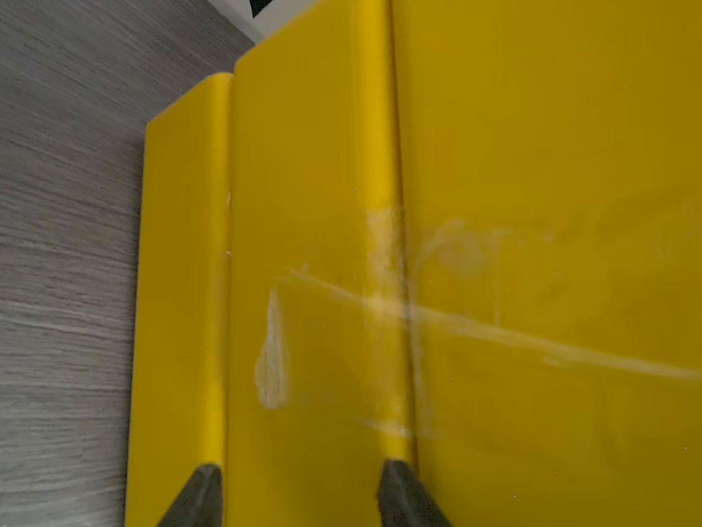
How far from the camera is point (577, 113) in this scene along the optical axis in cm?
9.0

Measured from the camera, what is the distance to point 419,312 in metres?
0.10

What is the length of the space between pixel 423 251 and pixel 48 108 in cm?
18.7

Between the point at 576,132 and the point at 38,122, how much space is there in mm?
209

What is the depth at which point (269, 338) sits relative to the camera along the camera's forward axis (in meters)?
0.13

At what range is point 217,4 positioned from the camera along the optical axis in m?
0.28

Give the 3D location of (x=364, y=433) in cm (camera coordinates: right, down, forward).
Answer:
(0.3, 4.1, 10.4)

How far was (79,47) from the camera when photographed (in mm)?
187

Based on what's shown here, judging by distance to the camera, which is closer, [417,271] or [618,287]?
[618,287]

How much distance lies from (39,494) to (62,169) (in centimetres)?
13.5

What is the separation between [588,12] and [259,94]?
9.6 centimetres

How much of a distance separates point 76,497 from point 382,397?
15.6 cm

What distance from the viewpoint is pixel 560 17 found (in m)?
0.09

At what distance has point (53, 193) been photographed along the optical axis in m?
0.17

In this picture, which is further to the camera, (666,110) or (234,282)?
(234,282)

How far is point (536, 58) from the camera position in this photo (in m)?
0.10

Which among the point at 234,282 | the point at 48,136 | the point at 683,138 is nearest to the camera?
the point at 683,138

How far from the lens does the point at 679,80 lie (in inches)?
3.20

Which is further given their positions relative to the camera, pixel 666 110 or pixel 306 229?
pixel 306 229

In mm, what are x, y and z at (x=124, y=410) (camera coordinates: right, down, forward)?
(-112, 68, 182)

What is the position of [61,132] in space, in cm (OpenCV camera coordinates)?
(-14.0, -6.0, 17.4)

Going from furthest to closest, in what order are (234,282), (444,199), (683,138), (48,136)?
1. (48,136)
2. (234,282)
3. (444,199)
4. (683,138)
